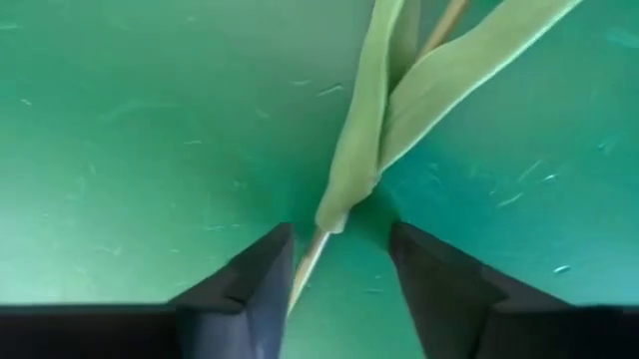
Measured from the camera, is pixel (376, 286) farther than pixel (434, 243)? (Y/N)
Answer: Y
Not the pixel distance, the real one: how far is pixel (358, 172) from pixel (618, 243), in cm? Roughly is fine.
Answer: approximately 8 cm
What's the depth to pixel (397, 299), in cm? Roughly is fine.
Answer: approximately 11 cm
